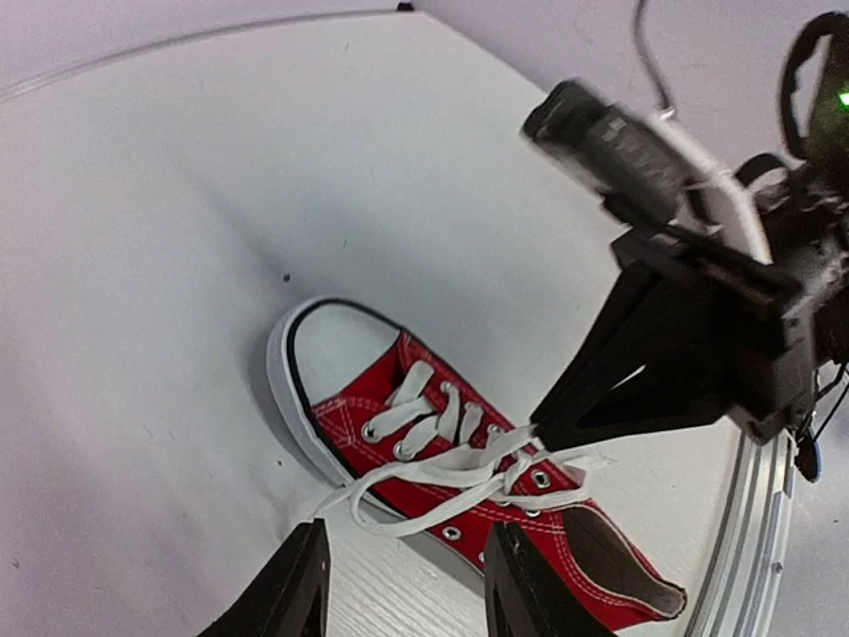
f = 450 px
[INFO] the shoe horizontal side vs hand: left
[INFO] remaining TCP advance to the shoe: 3.7 inches
